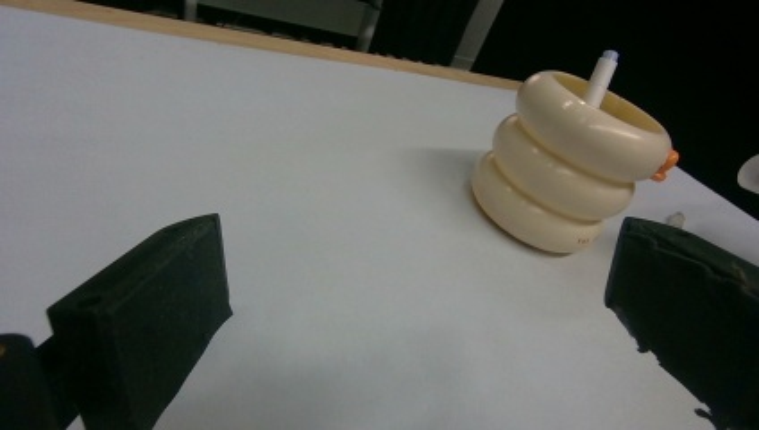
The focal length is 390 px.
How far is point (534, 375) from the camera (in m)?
0.192
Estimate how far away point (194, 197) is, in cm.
20.4
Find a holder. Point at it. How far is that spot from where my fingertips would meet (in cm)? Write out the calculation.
Where the fingertips would meet: at (412, 241), depth ≈ 11.4 cm
Holder: at (568, 165), depth ≈ 23.9 cm
Ahead = object depth - fingertip depth = 23.9 - 11.4 = 12.5 cm
Right of the fingertips ≈ 10.7 cm
Down from the fingertips ≈ -3.8 cm
Straight-line distance = sqrt(ahead^2 + right^2 + down^2) = sqrt(12.5^2 + 10.7^2 + (-3.8)^2) = 16.9 cm
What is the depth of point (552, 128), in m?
0.233
